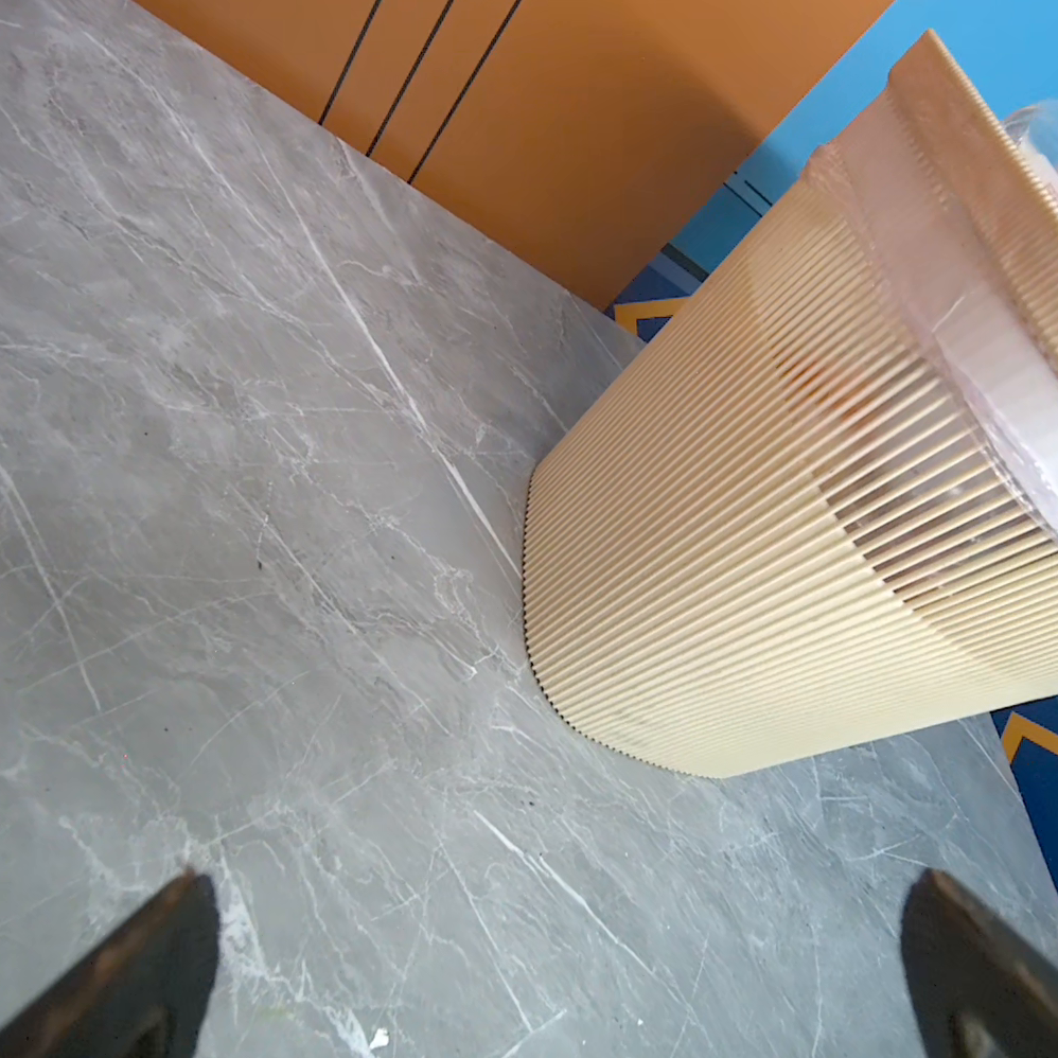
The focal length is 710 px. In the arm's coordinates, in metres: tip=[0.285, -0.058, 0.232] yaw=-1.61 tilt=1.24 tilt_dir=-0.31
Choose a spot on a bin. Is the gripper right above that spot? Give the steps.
Bin: pixel (902, 504)
Spot straight below the gripper: (128, 1043)
Error right in the image ≈ 0.144 m
Error up in the image ≈ 0.133 m
Image right, in the arm's axes = (cos(yaw), sin(yaw)) = (cos(-1.61), sin(-1.61)) = (-0.039, -0.999)
Image up, in the arm's axes = (-sin(yaw), cos(yaw)) = (0.999, -0.039)
Move = error right × image right + error up × image up = 0.144 × (-0.039, -0.999) + 0.133 × (0.999, -0.039) = (0.127, -0.149) m
Target = tip + move = (0.285, -0.058) + (0.127, -0.149) = (0.412, -0.207) m
Distance to move = √(0.127² + (-0.149)²) = 0.196 m
Lined up (within 0.02 m)? 0.196 ≥ 0.02, so no
